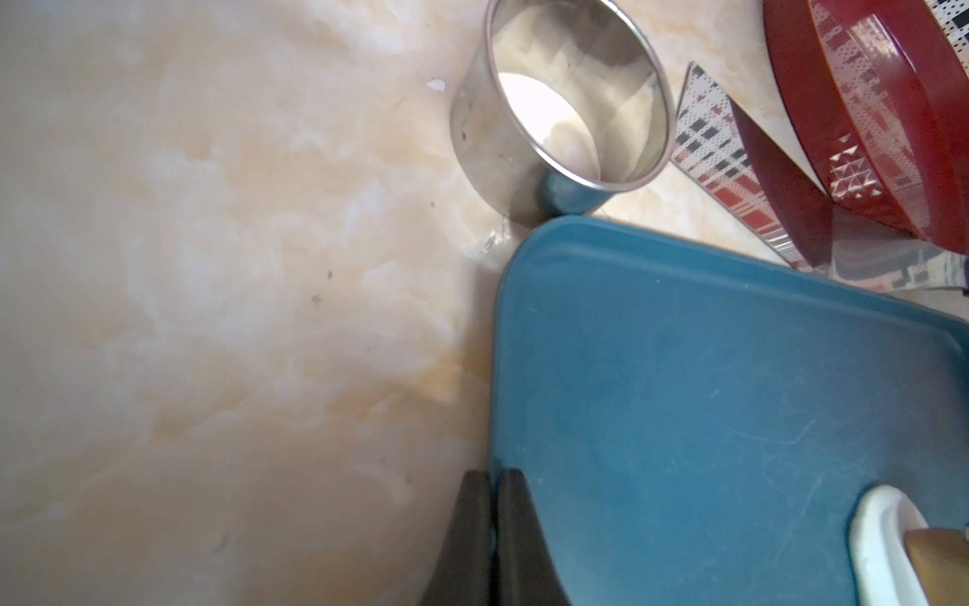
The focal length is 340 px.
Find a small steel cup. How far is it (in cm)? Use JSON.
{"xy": [567, 59], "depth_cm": 13.3}
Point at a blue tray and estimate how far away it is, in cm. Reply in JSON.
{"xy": [714, 390], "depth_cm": 13.9}
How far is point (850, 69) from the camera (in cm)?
28.0
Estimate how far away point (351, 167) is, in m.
0.105
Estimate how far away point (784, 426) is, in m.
0.150
